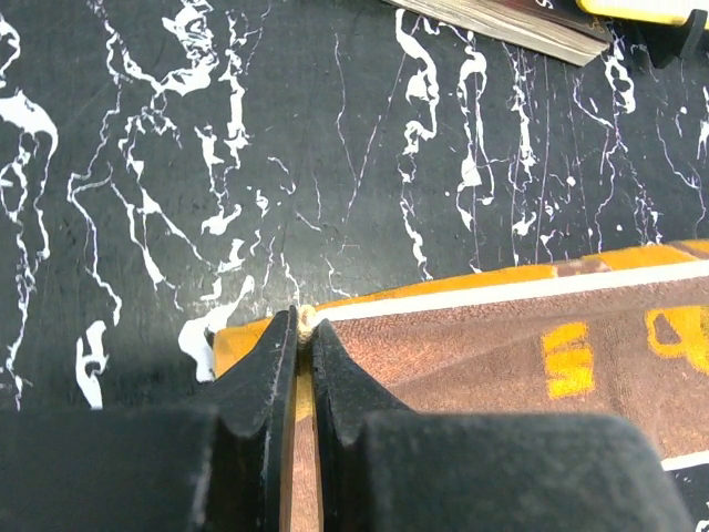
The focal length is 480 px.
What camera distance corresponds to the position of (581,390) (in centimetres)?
27.1

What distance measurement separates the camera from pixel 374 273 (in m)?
0.268

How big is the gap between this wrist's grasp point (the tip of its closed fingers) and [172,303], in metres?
0.104

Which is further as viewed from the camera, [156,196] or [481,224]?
[481,224]

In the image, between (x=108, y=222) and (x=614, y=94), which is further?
(x=614, y=94)

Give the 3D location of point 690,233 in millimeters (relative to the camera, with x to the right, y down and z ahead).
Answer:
(245, -24, 372)

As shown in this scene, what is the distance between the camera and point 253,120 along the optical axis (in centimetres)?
25.4

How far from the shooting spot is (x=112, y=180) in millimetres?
221

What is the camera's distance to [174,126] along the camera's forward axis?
0.237 m

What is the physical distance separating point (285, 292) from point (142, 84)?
0.128 m

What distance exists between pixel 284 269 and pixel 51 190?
0.383 feet

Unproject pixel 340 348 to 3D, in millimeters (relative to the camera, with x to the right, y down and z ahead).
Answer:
(-4, 20, 119)

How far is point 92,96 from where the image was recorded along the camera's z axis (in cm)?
22.4

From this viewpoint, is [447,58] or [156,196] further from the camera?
[447,58]

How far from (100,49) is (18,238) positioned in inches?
4.06

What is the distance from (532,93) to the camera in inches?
13.16

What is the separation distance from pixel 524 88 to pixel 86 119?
271 mm

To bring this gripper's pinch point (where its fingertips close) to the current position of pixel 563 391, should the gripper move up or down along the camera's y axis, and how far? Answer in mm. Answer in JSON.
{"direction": "down", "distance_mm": 47}

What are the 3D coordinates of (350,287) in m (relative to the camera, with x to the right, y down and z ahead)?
(-0.003, 0.012, 0.261)

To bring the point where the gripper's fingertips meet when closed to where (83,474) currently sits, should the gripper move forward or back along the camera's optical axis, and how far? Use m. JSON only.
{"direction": "back", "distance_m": 0.118}

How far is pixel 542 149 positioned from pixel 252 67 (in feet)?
0.642

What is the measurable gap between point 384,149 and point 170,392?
177mm

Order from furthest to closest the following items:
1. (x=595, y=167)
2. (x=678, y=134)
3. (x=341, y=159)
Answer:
1. (x=678, y=134)
2. (x=595, y=167)
3. (x=341, y=159)

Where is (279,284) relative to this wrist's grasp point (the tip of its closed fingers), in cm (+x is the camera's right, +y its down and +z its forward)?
(-2.3, -1.1, 9.8)

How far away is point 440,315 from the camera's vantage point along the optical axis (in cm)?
15.9

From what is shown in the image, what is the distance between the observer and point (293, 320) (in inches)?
5.68

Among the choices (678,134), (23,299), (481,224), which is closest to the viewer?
(23,299)
